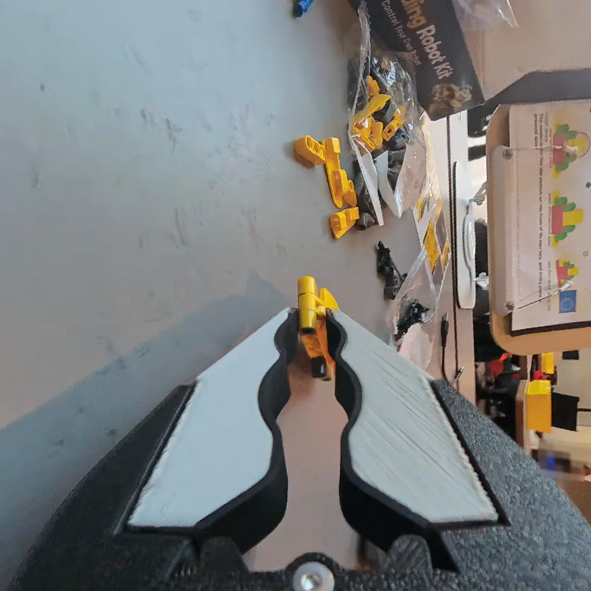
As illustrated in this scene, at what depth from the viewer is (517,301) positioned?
0.485m

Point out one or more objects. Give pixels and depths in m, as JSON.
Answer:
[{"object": "grey table", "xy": [69, 150], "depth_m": 0.113}, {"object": "dark kit box", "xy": [412, 23], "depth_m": 0.299}]

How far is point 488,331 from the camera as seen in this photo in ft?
5.907

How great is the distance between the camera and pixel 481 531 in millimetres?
55

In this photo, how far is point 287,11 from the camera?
0.215 m

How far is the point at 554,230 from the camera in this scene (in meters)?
0.482

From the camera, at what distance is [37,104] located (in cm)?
10.8

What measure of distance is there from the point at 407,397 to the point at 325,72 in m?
0.223

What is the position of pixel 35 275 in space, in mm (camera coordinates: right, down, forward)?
(-67, -3, 101)

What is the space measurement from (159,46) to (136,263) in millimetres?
77

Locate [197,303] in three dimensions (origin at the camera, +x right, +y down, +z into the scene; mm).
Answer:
(-37, 5, 143)

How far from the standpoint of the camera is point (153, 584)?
5.0cm

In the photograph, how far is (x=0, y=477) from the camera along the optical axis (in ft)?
0.284

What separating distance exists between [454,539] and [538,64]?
521 millimetres
